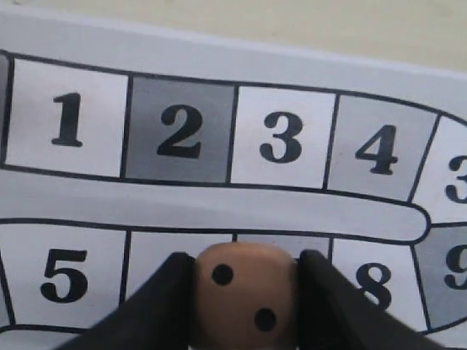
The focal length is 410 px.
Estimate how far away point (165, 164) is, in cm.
18.1
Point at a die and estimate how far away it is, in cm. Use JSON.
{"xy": [245, 282], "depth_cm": 10.9}
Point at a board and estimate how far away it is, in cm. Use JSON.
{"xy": [124, 145], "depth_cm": 17.8}
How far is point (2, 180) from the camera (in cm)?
17.2
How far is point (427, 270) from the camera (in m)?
0.20
